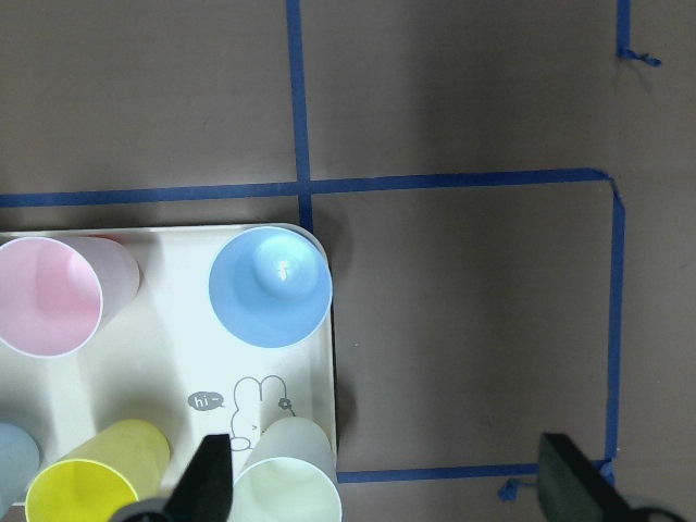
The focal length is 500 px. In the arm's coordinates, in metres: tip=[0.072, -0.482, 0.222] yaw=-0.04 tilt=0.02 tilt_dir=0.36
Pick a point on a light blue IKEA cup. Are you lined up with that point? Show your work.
Light blue IKEA cup: pixel (269, 283)
Spot straight below the gripper: (364, 303)
Gap right in the image: about -0.074 m
Gap up in the image: about 0.018 m
Image right, in the arm's axes = (cos(yaw), sin(yaw)) = (cos(-0.04), sin(-0.04)) = (0.999, -0.040)
Image up, in the arm's axes = (-sin(yaw), cos(yaw)) = (0.040, 0.999)
Move = gap right * image right + gap up * image up = -0.074 * (0.999, -0.040) + 0.018 * (0.040, 0.999) = (-0.073, 0.021) m
Goal = tip + move = (0.072, -0.482) + (-0.073, 0.021) = (-0.001, -0.461) m
Distance to move = sqrt((-0.073)^2 + 0.021^2) = 0.076 m
Lined up (within 0.02 m)? 0.076 >= 0.02, so no
